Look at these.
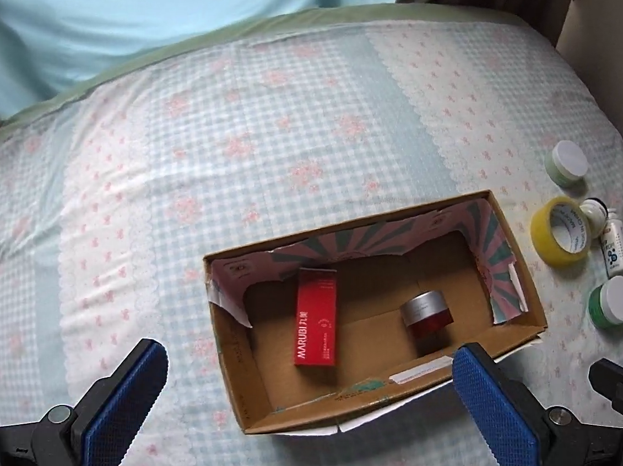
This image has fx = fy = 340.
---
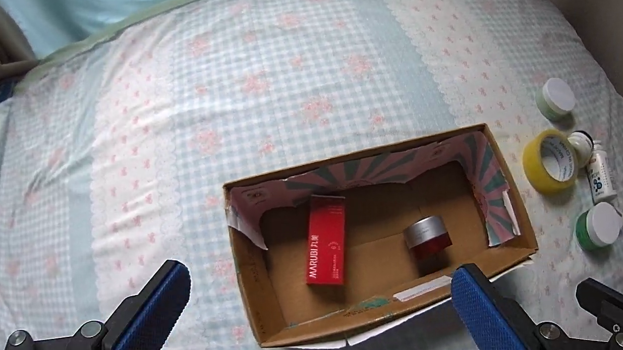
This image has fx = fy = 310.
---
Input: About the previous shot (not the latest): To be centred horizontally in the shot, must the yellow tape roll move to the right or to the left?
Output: left
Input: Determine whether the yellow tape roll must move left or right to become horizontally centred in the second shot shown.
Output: left
